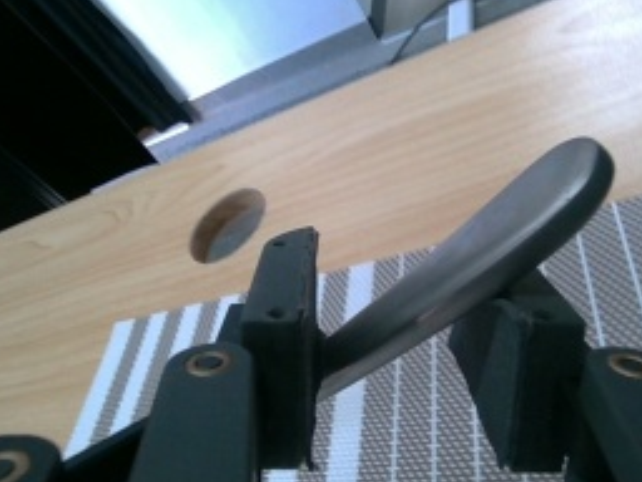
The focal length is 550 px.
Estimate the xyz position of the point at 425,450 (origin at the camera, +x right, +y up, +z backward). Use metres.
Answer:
(0.031, -0.062, -0.161)

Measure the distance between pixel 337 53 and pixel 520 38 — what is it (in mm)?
1556

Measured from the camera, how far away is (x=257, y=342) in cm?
7.6

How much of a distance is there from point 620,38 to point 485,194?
0.299 feet

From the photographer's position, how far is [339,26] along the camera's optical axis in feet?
5.541

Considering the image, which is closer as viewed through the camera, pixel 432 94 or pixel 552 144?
pixel 552 144

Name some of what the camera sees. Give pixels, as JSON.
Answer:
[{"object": "knife", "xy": [510, 229]}]

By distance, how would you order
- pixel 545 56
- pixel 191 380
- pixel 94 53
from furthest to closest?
pixel 94 53
pixel 545 56
pixel 191 380

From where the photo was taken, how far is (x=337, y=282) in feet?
0.729

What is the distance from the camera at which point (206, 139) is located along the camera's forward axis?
73.66 inches

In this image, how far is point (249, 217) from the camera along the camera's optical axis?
0.999ft

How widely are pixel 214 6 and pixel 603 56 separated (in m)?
1.665

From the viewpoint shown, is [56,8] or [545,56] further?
[56,8]

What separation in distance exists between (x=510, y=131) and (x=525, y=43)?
59 millimetres

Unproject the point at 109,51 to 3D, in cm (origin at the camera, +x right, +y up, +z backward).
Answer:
(-68.1, 61.1, -178.1)

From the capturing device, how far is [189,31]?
1771 mm

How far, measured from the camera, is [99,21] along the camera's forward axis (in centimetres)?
173.5

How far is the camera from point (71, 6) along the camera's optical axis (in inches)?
65.97
